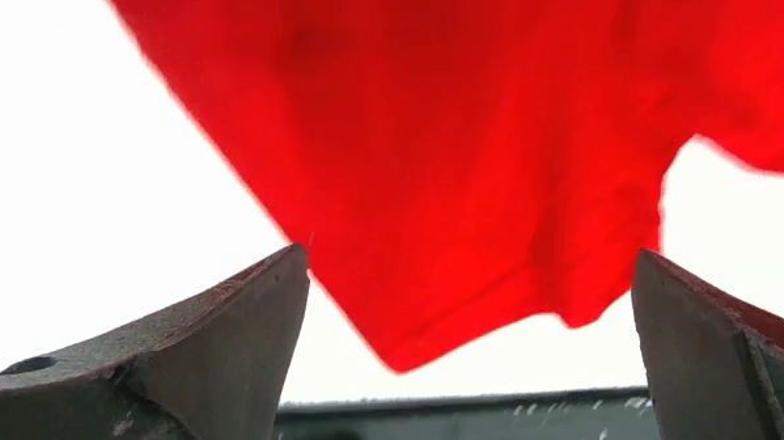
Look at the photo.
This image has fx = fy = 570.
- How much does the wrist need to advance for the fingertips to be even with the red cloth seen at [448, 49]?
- 8.4 centimetres.
